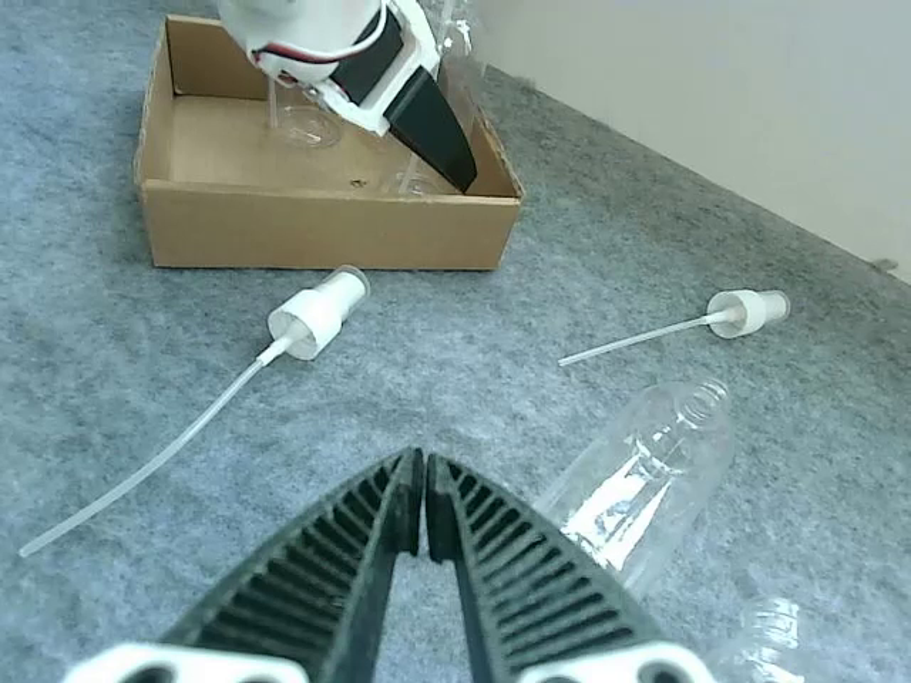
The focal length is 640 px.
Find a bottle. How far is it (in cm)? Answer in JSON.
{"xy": [628, 501], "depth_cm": 23.8}
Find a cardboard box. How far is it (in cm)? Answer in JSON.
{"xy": [232, 195], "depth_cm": 24.2}
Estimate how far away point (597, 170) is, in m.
0.406
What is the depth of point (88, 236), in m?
0.266
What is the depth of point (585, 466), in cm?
24.4
